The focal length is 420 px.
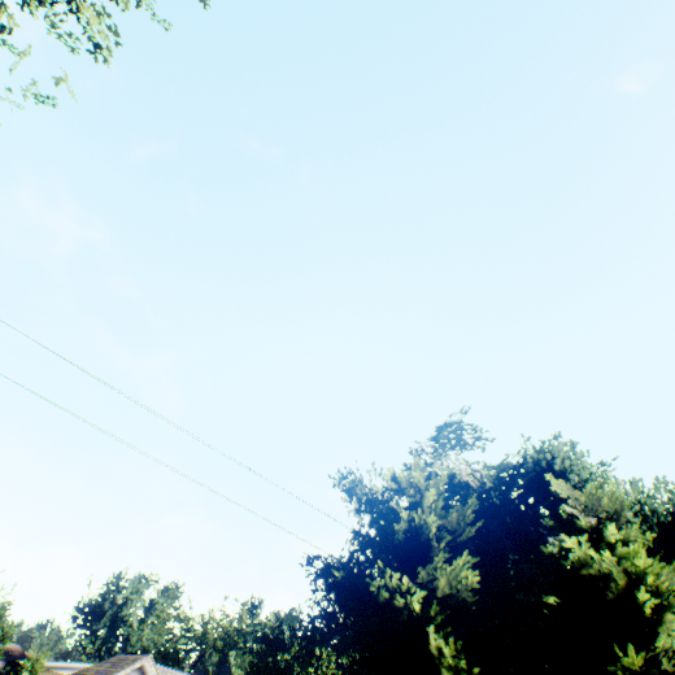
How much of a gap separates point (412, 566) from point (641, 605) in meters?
4.46

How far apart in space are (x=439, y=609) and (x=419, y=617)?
569 mm

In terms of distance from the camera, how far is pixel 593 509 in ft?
26.1

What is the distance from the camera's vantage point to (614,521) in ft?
25.2

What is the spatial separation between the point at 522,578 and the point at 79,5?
758 inches

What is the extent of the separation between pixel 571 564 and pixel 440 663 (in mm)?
3304

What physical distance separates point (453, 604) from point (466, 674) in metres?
1.52

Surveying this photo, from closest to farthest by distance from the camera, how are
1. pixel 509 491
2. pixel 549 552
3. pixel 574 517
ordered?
pixel 549 552
pixel 574 517
pixel 509 491

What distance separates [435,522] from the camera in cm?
960

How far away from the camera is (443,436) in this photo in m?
14.6

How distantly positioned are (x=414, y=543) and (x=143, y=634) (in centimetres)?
8866

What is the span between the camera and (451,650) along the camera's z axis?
7.47 meters

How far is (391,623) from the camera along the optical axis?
28.2 ft

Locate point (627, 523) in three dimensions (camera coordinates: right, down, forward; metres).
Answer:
(7.49, 4.89, 11.07)

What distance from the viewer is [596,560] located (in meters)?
6.62

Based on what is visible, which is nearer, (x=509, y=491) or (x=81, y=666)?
(x=509, y=491)

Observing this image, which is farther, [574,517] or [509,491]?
[509,491]

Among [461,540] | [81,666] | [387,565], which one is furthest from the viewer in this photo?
[81,666]

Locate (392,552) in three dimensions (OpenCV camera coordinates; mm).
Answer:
(1288, 5184, 9790)

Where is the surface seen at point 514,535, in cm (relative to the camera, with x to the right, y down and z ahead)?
(530, 602, 1260)

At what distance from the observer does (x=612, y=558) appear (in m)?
6.49

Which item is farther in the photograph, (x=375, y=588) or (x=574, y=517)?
(x=375, y=588)

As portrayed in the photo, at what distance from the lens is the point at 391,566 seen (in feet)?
32.8
